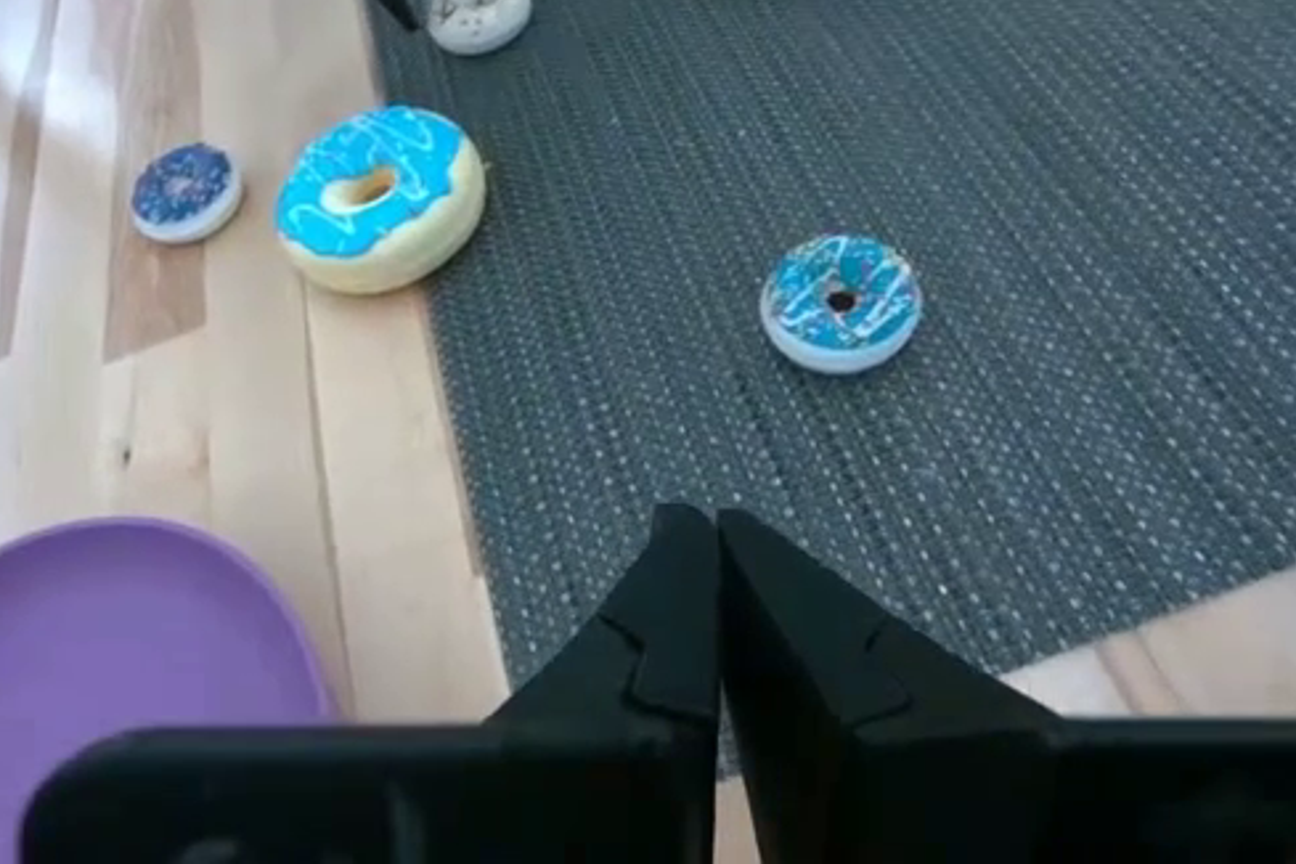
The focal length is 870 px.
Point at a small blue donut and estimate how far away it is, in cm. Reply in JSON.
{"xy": [844, 298], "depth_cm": 26.7}
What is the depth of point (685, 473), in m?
0.264
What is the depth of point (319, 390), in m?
0.311
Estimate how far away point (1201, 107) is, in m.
0.298
